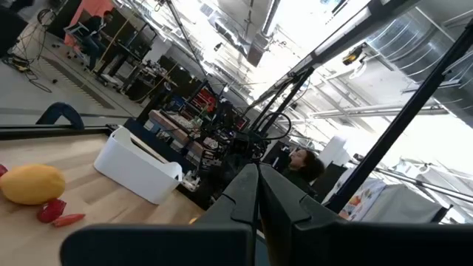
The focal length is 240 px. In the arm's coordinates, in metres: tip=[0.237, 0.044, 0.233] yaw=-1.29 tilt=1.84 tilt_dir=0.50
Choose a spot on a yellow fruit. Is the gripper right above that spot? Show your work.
Yellow fruit: pixel (32, 183)
Spot straight below the gripper: below the image
Offset right in the image ~ -0.201 m
Offset up in the image ~ 0.205 m
Image right, in the arm's axes = (cos(yaw), sin(yaw)) = (cos(-1.29), sin(-1.29)) = (0.277, -0.961)
Image up, in the arm's axes = (-sin(yaw), cos(yaw)) = (0.961, 0.277)
Move = offset right * image right + offset up * image up = -0.201 * (0.277, -0.961) + 0.205 * (0.961, 0.277) = (0.141, 0.250) m
New position = tip + move = (0.237, 0.044) + (0.141, 0.250) = (0.378, 0.294) m
Length of the move = sqrt(0.141**2 + 0.250**2) = 0.287 m
Lined up (within 0.02 m)? 0.287 >= 0.02, so no
